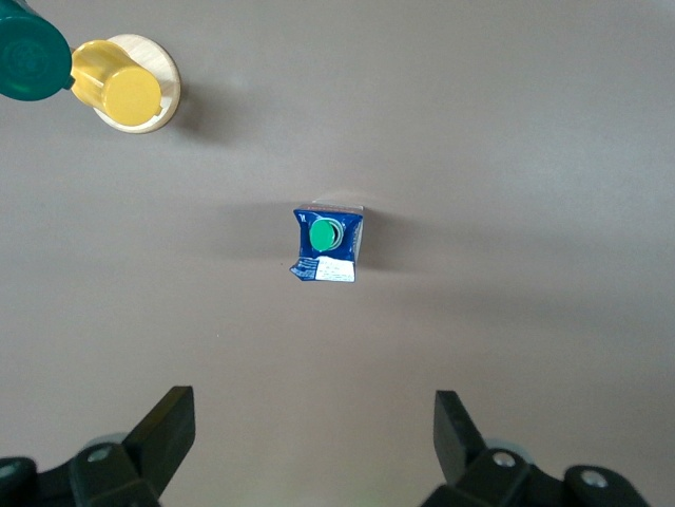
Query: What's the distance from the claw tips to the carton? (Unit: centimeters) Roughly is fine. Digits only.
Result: 25
